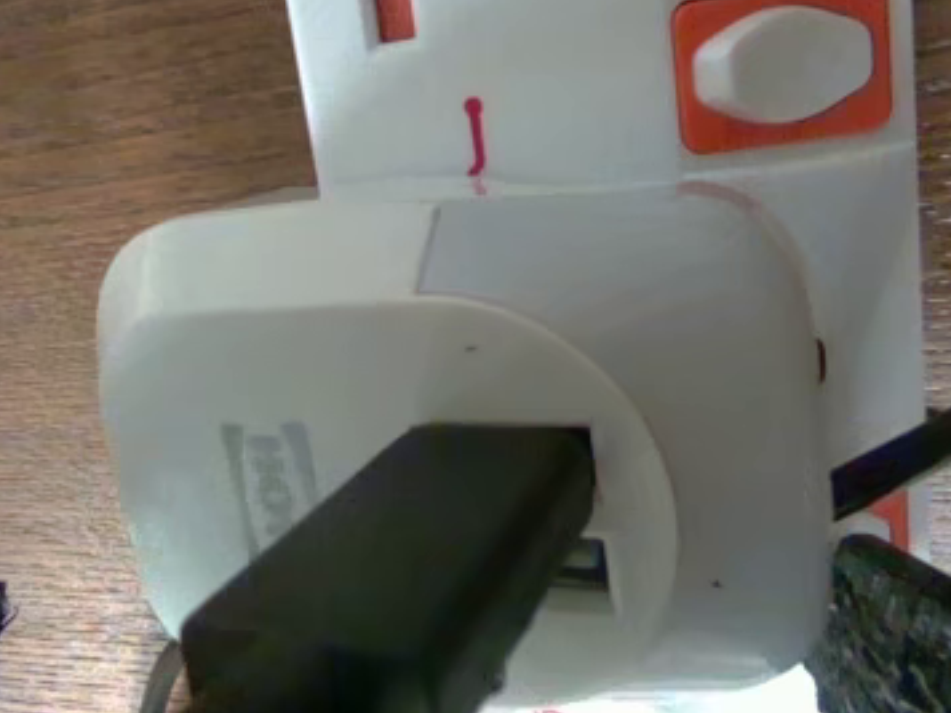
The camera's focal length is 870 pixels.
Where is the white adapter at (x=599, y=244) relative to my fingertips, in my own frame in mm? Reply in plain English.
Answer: The fingertips will meet the white adapter at (x=599, y=244) after a gripper-frame move of 15 mm right, 44 mm up and 10 mm back.
